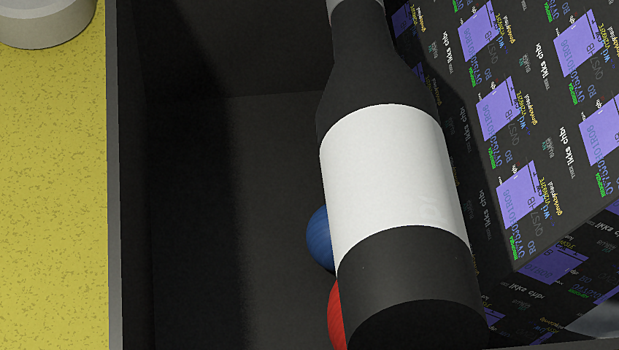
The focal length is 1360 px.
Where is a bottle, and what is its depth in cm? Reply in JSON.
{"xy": [392, 197], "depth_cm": 58.6}
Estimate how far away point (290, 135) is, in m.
0.814
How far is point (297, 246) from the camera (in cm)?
76.3
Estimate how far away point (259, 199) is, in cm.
78.4
